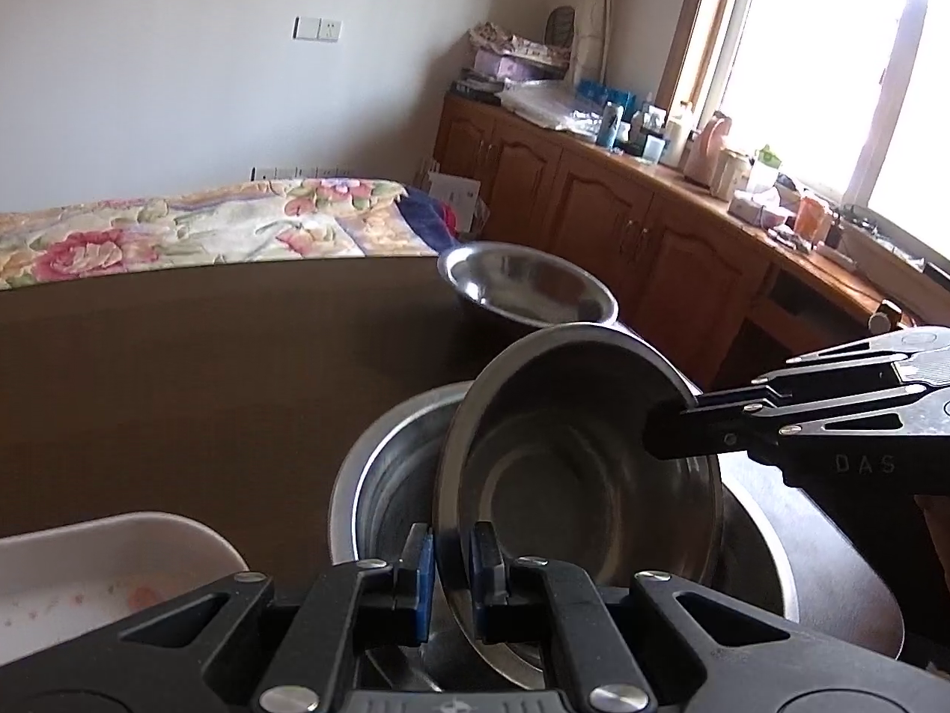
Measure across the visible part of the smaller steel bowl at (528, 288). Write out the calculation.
Physical size ≈ 13.5 cm
Edges: (438, 259), (617, 318)
Apparent size = √((617 - 438)² + (318 - 259)²) = 188 px
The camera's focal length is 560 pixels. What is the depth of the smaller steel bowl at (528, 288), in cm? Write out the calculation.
Depth = focal length × physical size / apparent size = 560 × 13.5 / 188 = 40.2 cm
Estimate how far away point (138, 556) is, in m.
0.176
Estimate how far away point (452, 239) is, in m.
1.291
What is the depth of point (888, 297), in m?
1.101
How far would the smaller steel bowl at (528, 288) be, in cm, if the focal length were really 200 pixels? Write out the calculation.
Depth = focal length × physical size / apparent size = 200 × 13.5 / 188 = 14.4 cm
